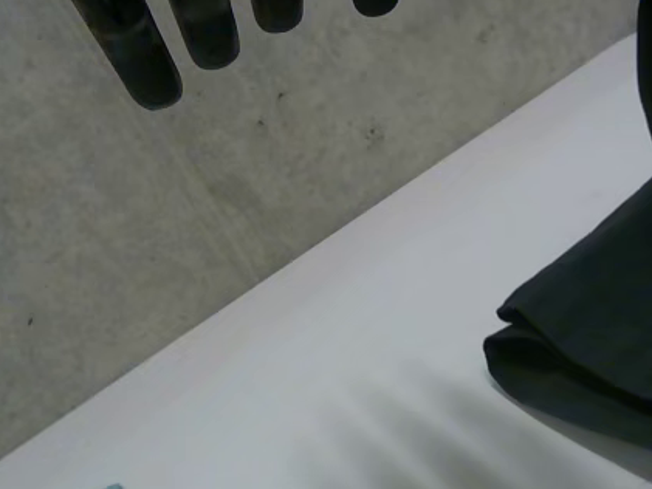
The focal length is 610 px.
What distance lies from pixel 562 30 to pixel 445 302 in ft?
1.931

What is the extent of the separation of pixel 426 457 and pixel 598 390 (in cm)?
8.3

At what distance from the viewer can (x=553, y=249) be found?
1.249 ft

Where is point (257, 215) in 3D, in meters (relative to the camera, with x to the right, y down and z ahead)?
(-0.076, -0.033, 0.706)

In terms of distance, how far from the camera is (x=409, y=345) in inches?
14.74

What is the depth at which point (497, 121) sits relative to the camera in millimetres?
794

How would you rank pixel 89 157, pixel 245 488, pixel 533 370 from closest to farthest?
pixel 533 370, pixel 245 488, pixel 89 157

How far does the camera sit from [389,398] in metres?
0.337

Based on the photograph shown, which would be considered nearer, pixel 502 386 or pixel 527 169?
pixel 502 386

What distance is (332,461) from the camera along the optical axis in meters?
0.314

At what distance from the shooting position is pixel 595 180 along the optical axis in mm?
441

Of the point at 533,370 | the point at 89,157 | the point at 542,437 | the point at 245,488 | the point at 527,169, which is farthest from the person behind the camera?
the point at 89,157

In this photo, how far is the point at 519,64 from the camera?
79.6 cm

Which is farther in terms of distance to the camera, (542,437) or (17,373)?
(17,373)

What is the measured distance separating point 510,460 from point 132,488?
0.895 feet

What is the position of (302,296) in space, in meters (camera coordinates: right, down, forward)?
(-0.021, 0.049, 0.578)

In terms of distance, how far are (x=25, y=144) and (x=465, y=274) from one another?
1.497 feet

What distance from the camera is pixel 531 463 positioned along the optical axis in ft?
0.778

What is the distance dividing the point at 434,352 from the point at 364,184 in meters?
0.413

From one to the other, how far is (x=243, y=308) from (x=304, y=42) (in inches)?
12.18

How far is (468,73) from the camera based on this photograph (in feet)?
2.533

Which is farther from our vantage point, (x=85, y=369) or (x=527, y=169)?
(x=85, y=369)

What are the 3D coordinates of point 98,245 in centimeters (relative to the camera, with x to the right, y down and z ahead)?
(-23.3, 0.1, 65.7)
